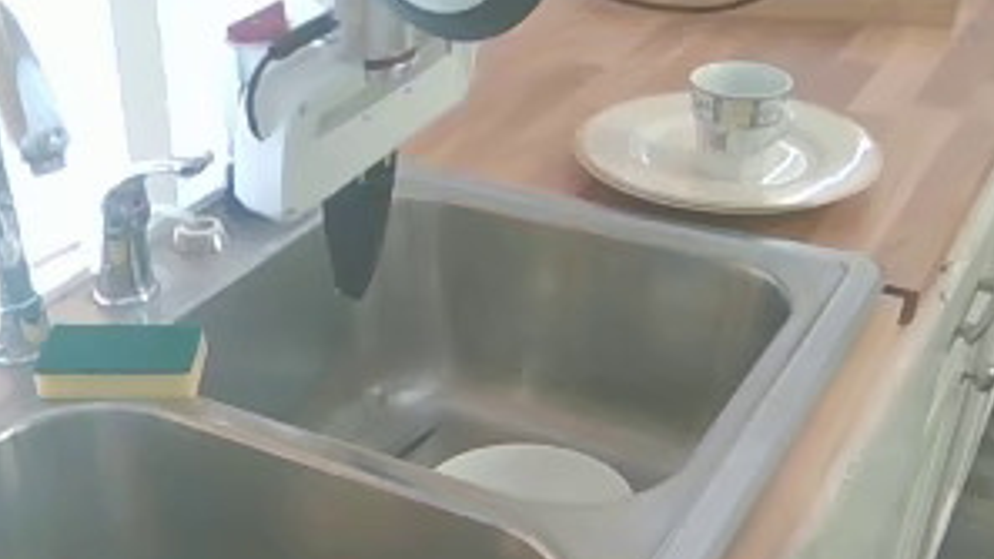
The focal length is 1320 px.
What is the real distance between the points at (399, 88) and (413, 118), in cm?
2.9
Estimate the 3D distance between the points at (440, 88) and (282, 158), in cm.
15.6
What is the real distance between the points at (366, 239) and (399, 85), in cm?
9.7
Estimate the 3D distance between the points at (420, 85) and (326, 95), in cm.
10.0
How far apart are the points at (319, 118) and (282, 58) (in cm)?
4.3
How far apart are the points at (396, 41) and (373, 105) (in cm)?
5.0
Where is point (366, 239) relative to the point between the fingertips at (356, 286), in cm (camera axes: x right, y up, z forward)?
0.6, 2.5, -3.5
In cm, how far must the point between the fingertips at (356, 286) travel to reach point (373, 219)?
5.3
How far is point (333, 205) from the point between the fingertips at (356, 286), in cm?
6.9
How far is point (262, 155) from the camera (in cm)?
68.5
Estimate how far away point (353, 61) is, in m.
0.701
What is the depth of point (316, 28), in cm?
68.5
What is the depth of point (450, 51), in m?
0.788
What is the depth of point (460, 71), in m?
0.806
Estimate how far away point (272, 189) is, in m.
0.691
